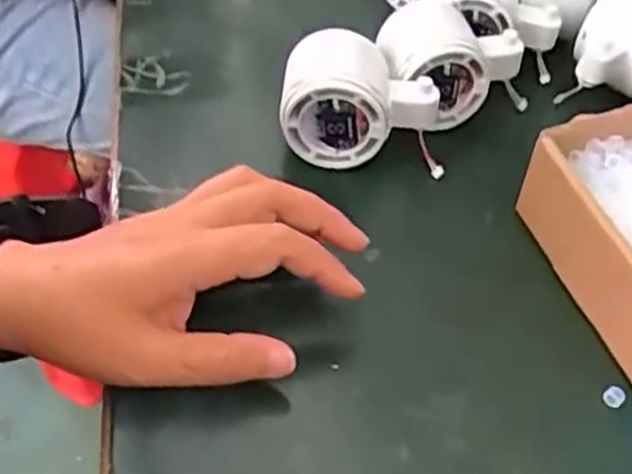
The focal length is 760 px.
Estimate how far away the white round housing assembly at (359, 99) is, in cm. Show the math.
Opposite edges: (279, 100), (439, 100)
Actual size ≈ 8.9 cm
Size in pixels = 439 − 279 = 160 px
Distance from the camera = focal length × actual size ÷ size in pixels = 760 × 8.9 ÷ 160 = 42.3 cm
